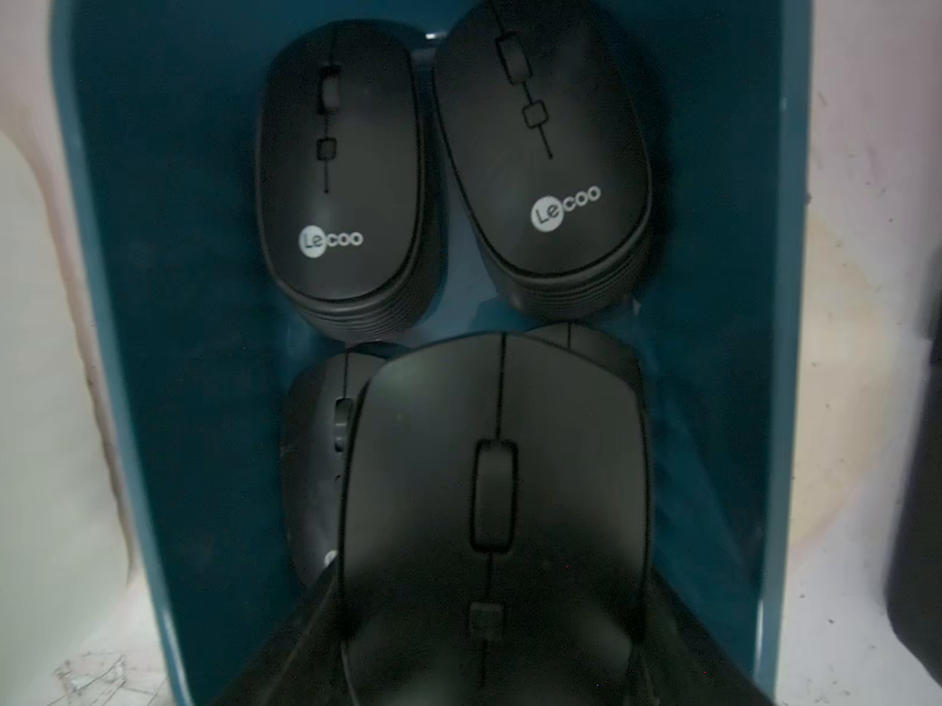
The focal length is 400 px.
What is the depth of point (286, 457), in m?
0.146
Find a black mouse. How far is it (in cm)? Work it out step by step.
Position in the image: (347, 204)
Edges: (256, 192), (427, 174)
Size in pixels = sqrt((427 - 256)^2 + (192 - 174)^2) = 172 px
Physical size ≈ 5.7 cm
Distance = focal length * physical size / size in pixels = 400 * 5.7 / 172 = 13.3 cm
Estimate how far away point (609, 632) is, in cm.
6.9
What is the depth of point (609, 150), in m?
0.114
